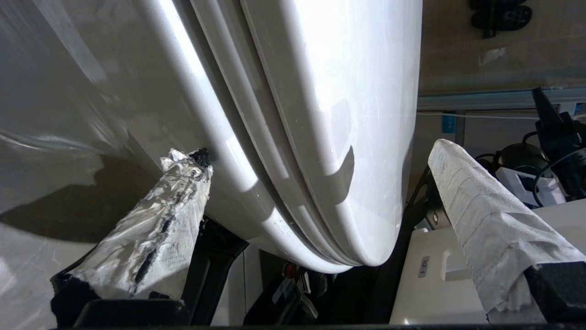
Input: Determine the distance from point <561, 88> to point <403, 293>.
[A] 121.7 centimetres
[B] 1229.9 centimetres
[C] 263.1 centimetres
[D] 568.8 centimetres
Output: [A] 121.7 centimetres
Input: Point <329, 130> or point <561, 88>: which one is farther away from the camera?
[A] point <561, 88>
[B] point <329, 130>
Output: [A] point <561, 88>
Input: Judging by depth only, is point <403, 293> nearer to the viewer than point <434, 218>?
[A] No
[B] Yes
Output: [B] Yes
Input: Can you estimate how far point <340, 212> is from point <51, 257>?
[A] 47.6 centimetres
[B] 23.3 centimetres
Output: [A] 47.6 centimetres
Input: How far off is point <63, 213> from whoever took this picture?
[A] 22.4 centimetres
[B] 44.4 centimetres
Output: [B] 44.4 centimetres
